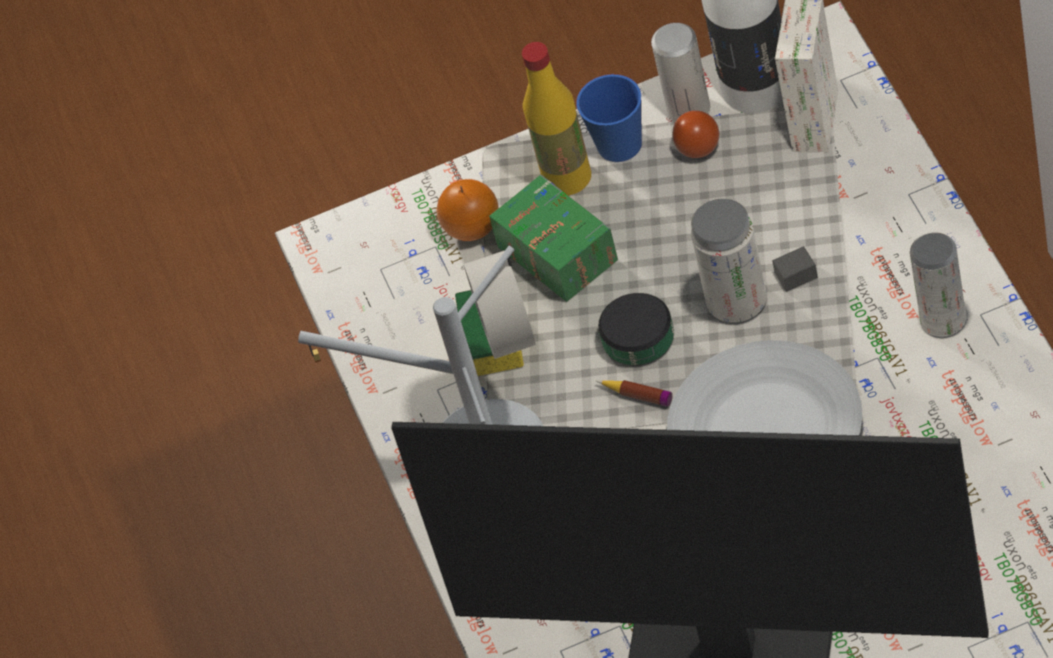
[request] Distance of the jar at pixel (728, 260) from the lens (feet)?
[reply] 14.9ft
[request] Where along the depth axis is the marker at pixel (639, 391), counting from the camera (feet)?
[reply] 15.1ft
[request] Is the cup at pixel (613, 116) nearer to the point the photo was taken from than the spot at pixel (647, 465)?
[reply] no
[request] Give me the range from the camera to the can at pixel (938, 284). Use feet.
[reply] 14.8ft
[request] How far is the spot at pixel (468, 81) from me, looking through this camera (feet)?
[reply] 19.1ft
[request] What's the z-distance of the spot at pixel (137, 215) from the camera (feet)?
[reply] 19.0ft
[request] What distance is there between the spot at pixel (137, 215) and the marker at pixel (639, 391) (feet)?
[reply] 4.6ft
